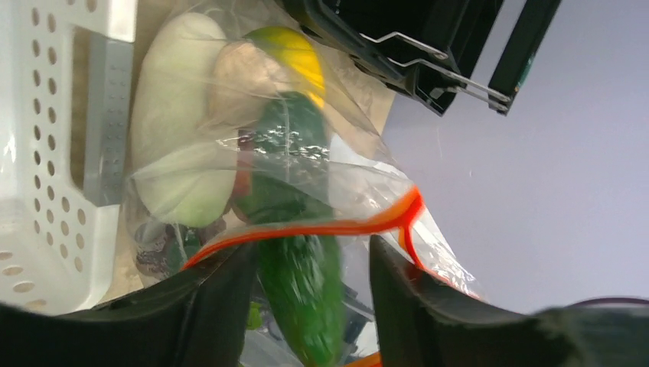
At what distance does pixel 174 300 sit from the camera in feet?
0.241

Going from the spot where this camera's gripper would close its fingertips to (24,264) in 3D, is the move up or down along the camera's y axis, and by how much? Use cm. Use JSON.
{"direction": "down", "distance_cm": 2.1}

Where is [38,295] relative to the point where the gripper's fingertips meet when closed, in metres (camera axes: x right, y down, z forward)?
(-0.145, 0.034, 0.024)

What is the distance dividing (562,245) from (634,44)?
1.039 feet

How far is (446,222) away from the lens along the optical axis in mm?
648

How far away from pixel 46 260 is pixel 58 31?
0.126 m

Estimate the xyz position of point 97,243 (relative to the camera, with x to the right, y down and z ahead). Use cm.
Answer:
(-12.1, 3.1, 17.1)

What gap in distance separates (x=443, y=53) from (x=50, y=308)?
31.3 centimetres

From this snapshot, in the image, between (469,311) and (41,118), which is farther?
(41,118)

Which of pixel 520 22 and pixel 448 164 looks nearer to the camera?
pixel 520 22

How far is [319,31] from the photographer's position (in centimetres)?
22.3

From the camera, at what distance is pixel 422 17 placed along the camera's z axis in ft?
0.910

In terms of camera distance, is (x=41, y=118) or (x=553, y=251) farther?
(x=553, y=251)

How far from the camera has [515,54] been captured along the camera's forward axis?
34.2cm

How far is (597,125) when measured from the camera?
19.93 inches

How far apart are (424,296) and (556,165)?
1.917 ft

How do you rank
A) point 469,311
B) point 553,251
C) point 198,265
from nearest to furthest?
point 469,311, point 198,265, point 553,251

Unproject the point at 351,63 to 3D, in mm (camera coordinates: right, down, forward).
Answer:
(31, -164, 447)

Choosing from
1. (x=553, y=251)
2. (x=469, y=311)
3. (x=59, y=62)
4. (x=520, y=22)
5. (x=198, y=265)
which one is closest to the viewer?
(x=469, y=311)

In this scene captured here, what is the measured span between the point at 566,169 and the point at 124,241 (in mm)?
620

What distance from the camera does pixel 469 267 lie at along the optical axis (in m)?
0.633

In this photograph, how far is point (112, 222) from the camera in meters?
0.172

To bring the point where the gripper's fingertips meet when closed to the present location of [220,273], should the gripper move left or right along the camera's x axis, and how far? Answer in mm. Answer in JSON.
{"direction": "left", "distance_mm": 25}

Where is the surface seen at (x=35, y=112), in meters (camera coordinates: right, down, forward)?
(-0.160, -0.039, 0.178)

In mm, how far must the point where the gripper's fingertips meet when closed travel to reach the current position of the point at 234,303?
47

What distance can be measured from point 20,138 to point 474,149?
0.611 meters

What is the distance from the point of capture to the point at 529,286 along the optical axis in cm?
58.2
